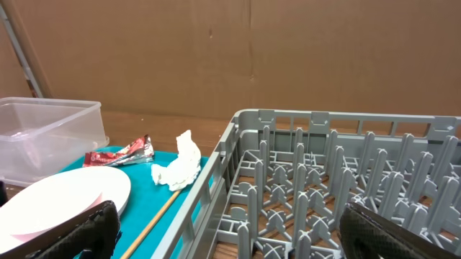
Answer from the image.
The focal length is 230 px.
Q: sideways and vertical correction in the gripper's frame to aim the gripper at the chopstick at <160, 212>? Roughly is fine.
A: left: 100 millimeters and down: 182 millimeters
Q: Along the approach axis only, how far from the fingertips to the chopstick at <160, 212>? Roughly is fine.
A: approx. 187 millimeters
